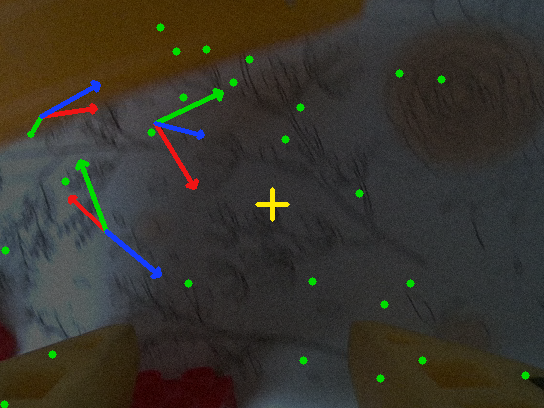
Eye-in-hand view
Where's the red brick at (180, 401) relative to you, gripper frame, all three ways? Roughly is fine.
left 16 millimeters, then down 14 millimeters, then back 7 millimeters
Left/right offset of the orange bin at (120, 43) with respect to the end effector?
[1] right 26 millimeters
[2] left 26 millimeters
2
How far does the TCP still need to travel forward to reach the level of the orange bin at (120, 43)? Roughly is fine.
16 millimeters
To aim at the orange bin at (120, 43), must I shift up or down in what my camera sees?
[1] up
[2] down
1
